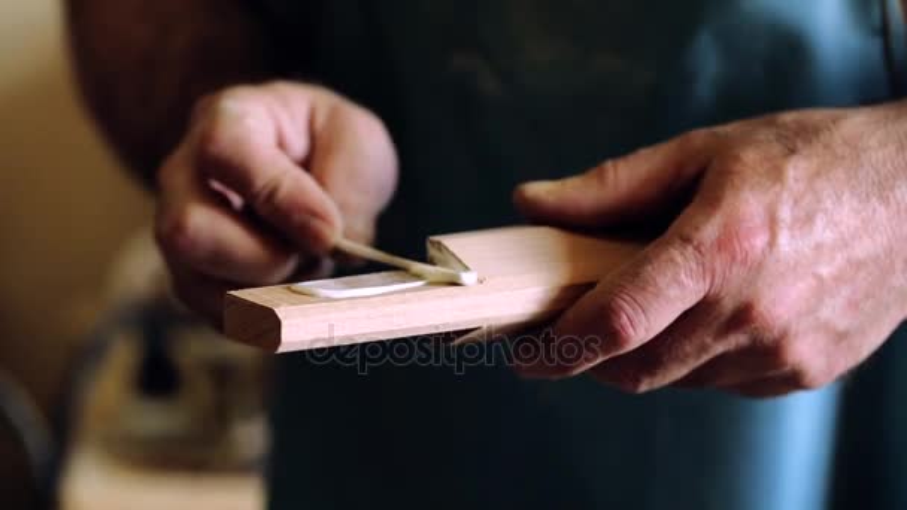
Give me the range from the camera to the wooden block.
Approx. 550 mm.
So how far is the spot at pixel 673,182 from the spot at pixel 812,218?
Approx. 55 mm.
Is the thin wooden stick less than 950 mm from the camera?
Yep.
What depth would a depth sensor at the camera report for the spot at pixel 673,182?
Approx. 589 mm.
What distance is the spot at pixel 812,218 from the camera at?
Approx. 560 mm.
Give me the range from the camera to the spot at pixel 437,304.
Approx. 537 mm.
